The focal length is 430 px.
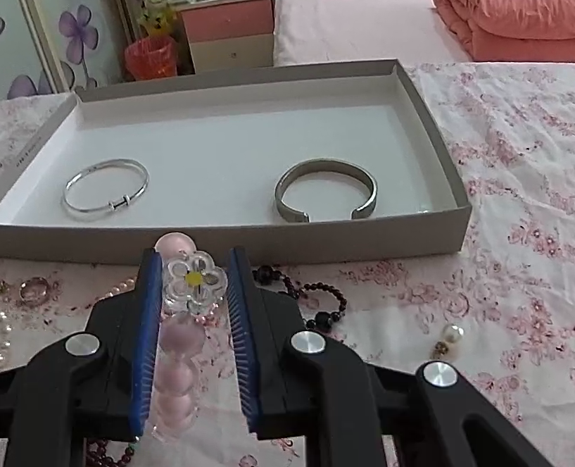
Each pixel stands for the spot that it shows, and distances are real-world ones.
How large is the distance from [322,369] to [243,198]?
0.231 m

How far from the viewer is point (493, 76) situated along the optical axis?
0.403 m

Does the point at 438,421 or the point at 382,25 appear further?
the point at 382,25

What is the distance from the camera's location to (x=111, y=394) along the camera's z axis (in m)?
0.069

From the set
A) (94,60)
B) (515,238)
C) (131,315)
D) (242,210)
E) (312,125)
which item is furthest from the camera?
(94,60)

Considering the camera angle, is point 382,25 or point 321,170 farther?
point 382,25

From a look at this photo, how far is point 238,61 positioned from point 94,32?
0.739 metres

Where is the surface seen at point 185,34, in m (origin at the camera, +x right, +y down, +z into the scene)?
(-0.495, -0.996, 1.980)

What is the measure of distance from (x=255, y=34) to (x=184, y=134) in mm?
1729

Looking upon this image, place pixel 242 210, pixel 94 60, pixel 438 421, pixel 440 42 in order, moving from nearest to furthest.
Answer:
pixel 438 421 < pixel 242 210 < pixel 440 42 < pixel 94 60

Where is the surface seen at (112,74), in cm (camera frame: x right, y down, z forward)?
(-89.5, -81.6, 201.0)

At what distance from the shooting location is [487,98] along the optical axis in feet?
1.220

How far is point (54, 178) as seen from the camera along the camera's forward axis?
0.334m

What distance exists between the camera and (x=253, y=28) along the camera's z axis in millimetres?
1861

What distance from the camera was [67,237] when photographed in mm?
243

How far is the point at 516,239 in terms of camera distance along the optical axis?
24.9cm

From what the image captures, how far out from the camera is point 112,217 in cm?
29.4

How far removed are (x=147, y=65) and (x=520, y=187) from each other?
195.8 cm

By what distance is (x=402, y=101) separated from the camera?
0.360 m

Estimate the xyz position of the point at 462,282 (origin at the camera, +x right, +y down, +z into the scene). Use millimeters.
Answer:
(99, 31, 232)

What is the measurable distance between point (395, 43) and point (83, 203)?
1.180 metres

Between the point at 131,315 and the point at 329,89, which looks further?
the point at 329,89

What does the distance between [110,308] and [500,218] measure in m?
0.250
